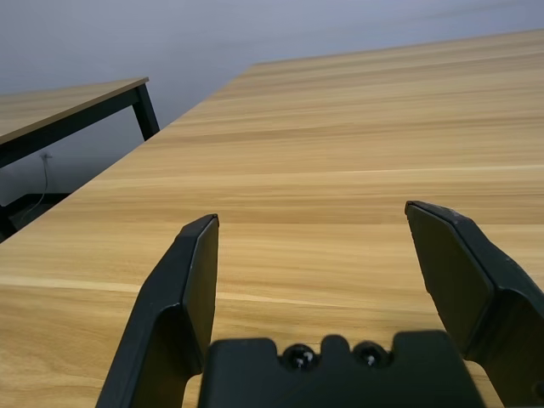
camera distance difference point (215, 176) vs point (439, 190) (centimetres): 9.3
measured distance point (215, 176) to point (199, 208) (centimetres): 6.8
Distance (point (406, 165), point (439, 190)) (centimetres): 5.6
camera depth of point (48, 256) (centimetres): 27.6
